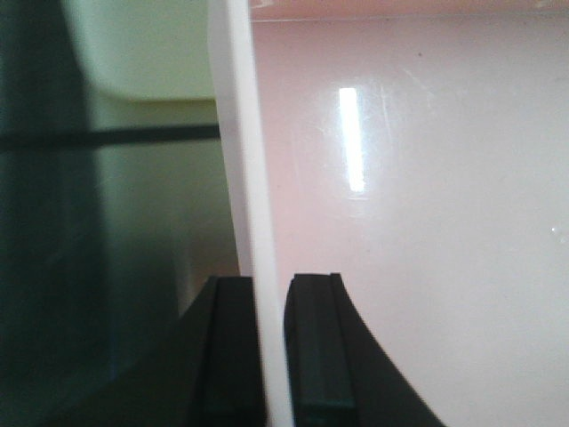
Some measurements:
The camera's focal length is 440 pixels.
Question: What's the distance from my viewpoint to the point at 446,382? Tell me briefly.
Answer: About 18.5 cm from the camera.

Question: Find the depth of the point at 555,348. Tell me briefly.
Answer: Depth: 19.4 cm.

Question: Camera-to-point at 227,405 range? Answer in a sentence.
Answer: The camera is 7.0 cm from the point at 227,405.

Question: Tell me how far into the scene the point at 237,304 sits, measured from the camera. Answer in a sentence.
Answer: It's 9.3 cm away.

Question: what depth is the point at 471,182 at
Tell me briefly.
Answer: Somewhere near 19.9 cm.

